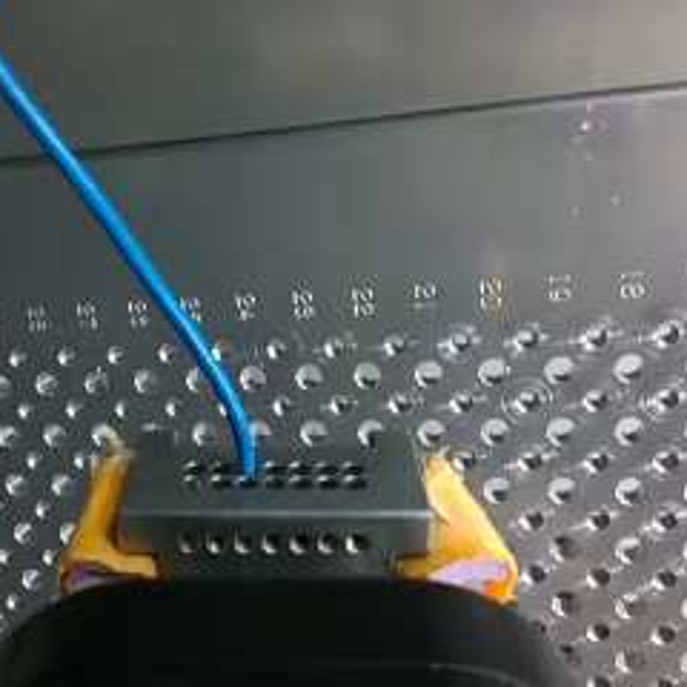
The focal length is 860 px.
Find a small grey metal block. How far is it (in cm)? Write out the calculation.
Pixel: (324, 516)
Edge pixels: (121, 505), (427, 505)
Span in pixels = 427 - 121 = 306 px
Actual span ≈ 3.9 cm
Depth = focal length * actual span / span in pixels = 860 * 3.9 / 306 = 11.0 cm
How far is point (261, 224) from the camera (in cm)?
28.2
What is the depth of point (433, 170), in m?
0.26
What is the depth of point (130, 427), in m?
0.32
